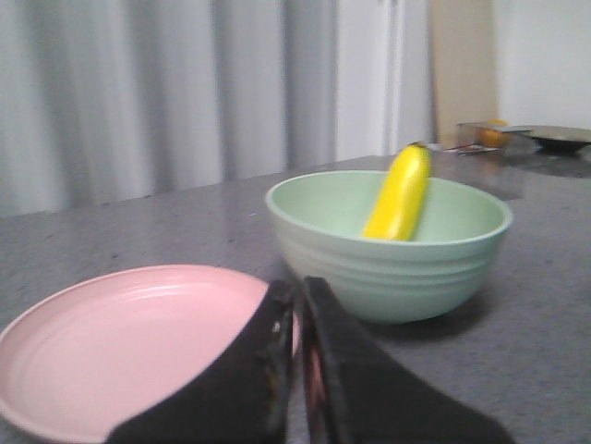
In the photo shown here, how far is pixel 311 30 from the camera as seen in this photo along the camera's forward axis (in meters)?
0.824

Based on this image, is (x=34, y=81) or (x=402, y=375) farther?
(x=34, y=81)

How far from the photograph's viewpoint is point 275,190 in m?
0.408

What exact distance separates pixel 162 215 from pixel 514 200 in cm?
54.5

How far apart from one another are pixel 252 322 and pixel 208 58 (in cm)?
70.2

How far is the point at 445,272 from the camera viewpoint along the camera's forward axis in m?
0.306

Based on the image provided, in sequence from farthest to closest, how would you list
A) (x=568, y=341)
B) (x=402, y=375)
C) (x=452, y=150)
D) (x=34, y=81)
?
(x=452, y=150) → (x=34, y=81) → (x=568, y=341) → (x=402, y=375)

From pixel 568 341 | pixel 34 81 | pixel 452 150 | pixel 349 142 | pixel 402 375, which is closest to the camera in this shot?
pixel 402 375

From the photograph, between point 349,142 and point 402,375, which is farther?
point 349,142

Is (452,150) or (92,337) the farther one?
(452,150)

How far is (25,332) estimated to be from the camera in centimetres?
32.9

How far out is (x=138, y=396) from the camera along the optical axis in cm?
28.9

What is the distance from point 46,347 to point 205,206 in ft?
1.097

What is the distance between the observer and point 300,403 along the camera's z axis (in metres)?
0.294

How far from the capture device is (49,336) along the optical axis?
1.104 feet

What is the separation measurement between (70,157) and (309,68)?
43.7 cm

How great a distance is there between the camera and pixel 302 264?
1.113ft

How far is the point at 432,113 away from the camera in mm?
1081

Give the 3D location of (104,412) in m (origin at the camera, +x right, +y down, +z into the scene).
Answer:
(-0.113, 0.123, 0.273)

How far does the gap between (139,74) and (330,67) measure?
360 millimetres

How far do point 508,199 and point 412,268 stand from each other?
0.517m

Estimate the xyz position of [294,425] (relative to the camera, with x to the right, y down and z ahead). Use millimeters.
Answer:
(-1, 134, 278)

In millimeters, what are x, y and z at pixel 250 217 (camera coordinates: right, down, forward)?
(-61, 19, 611)
